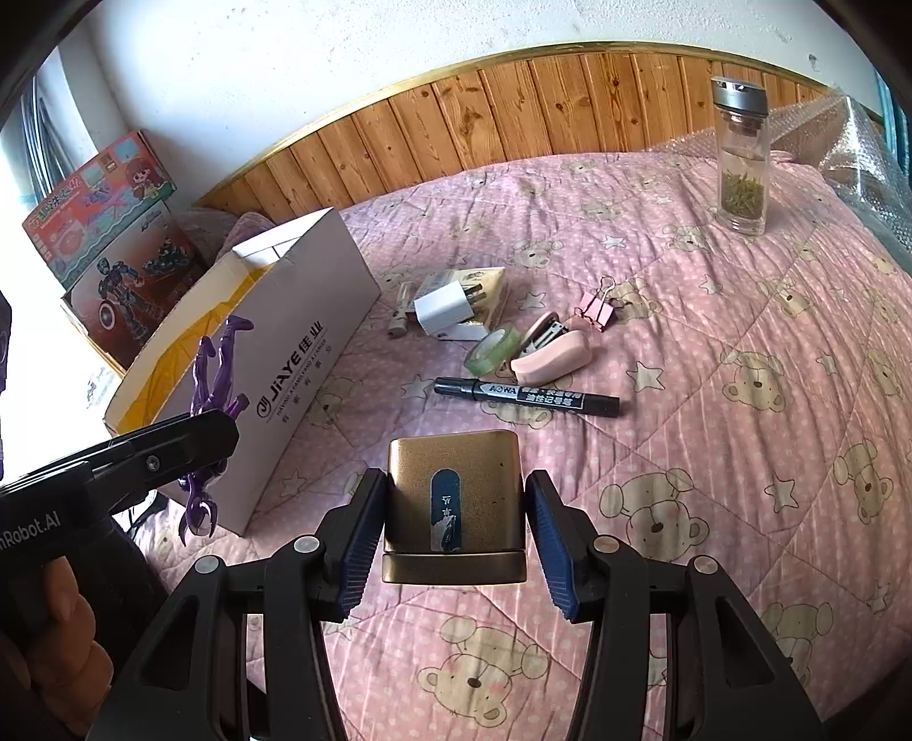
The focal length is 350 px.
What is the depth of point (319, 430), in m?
0.290
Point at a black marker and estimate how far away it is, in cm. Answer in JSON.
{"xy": [473, 389], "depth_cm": 24.9}
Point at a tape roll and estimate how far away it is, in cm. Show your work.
Location: (505, 341)
Endpoints: (469, 371), (517, 331)
Span in pixels = √((517 - 469)² + (371 - 331)²) = 62 px
Actual span ≈ 4.6 cm
Depth = focal length × actual span / span in pixels = 350 × 4.6 / 62 = 26.0 cm
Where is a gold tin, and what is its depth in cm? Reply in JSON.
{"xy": [485, 531], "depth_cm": 10.0}
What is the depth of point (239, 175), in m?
0.670
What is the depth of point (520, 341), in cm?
24.7
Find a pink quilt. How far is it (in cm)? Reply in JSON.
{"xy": [713, 394], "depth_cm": 19.1}
